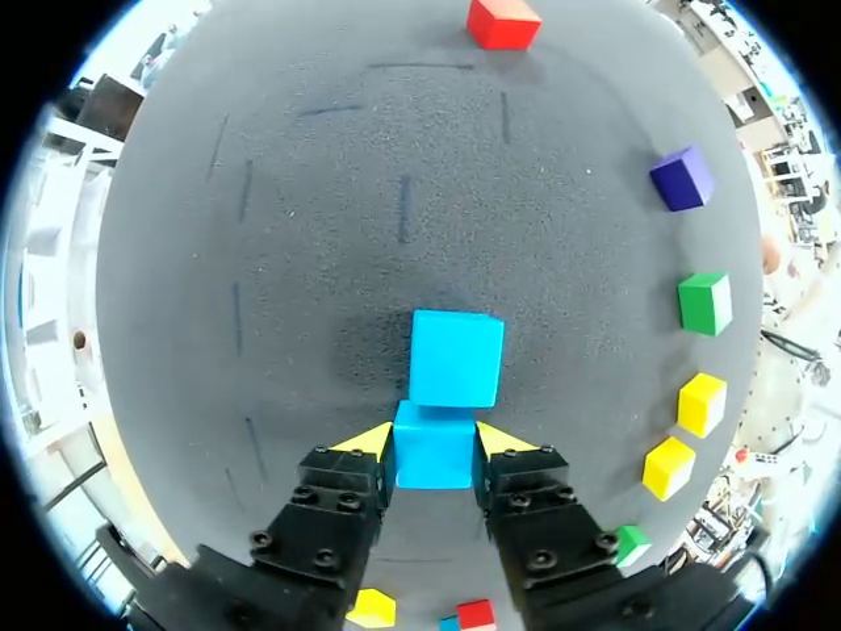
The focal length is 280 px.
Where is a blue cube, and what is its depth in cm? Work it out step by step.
Location: (456, 347)
Edges: (453, 407), (459, 312)
Apparent size = √((459 - 453)² + (407 - 312)²) = 95 px
Real size ≈ 3.2 cm
Depth = focal length · real size / apparent size = 280 · 3.2 / 95 = 9.4 cm
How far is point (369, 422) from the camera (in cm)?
12.3
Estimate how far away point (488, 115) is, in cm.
10.8
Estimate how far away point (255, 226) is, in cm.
11.0
